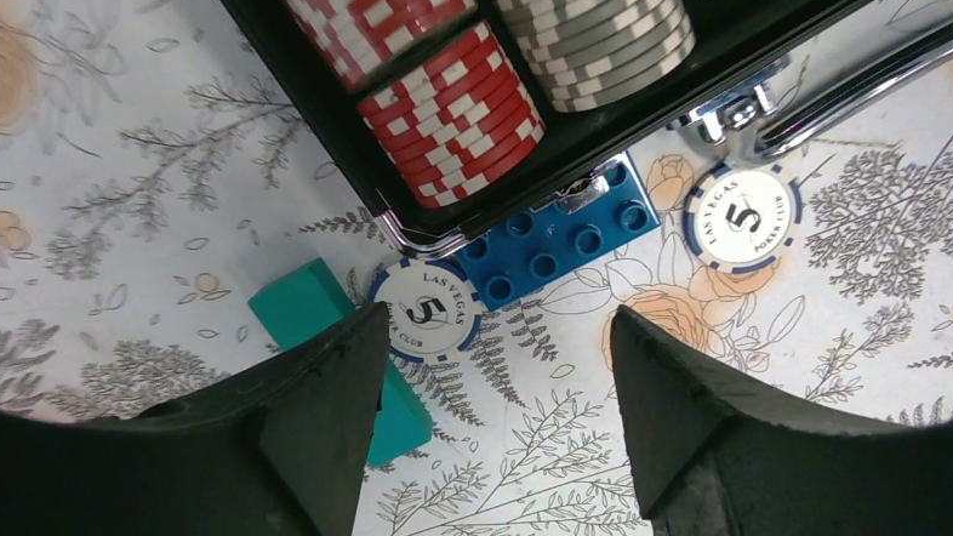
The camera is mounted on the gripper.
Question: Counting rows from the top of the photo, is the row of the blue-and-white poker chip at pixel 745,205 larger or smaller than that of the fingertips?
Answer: smaller

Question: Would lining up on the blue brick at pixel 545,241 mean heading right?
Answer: yes

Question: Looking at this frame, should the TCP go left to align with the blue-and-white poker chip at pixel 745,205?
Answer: no

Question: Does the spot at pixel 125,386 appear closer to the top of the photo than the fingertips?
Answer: no

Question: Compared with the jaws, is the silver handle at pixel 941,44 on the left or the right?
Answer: right

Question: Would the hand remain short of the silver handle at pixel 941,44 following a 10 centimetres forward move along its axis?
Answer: no

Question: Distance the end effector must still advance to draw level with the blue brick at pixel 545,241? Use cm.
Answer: approximately 2.8 centimetres

